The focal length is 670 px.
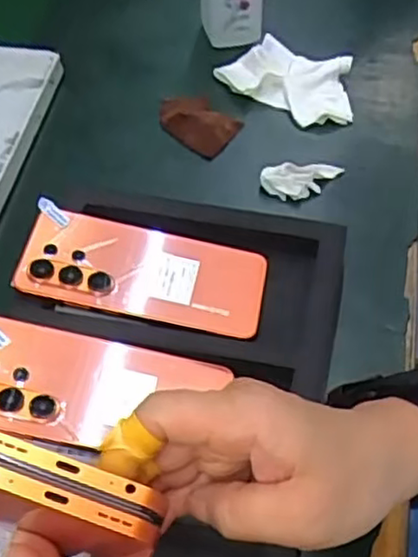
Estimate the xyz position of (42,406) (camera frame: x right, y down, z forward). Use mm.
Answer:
(-102, 80, 413)

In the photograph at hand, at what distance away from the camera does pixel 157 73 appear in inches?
25.60

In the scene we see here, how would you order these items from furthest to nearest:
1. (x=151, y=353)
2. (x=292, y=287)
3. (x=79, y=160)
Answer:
1. (x=79, y=160)
2. (x=292, y=287)
3. (x=151, y=353)

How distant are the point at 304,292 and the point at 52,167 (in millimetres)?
234

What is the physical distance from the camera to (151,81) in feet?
2.11

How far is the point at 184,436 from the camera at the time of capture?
10.29 inches

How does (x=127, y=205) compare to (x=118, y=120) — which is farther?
(x=118, y=120)

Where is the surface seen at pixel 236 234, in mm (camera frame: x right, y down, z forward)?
(21, -32, 517)

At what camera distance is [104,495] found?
0.756ft

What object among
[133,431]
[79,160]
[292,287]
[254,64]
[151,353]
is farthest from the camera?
[254,64]

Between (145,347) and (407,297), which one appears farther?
(407,297)

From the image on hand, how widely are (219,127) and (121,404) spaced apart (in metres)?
0.30

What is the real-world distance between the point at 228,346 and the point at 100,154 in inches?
8.94

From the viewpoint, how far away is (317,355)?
45.0 centimetres

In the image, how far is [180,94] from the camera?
641mm

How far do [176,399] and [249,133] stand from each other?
39.7 cm

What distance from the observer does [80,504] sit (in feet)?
0.74

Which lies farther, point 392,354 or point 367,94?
point 367,94

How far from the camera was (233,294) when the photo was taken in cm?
48.3

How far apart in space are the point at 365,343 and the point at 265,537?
23.8 centimetres

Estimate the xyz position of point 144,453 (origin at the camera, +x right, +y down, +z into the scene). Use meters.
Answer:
(-0.026, 0.069, 0.261)

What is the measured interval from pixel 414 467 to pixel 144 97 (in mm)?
446

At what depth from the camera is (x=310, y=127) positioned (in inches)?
25.24
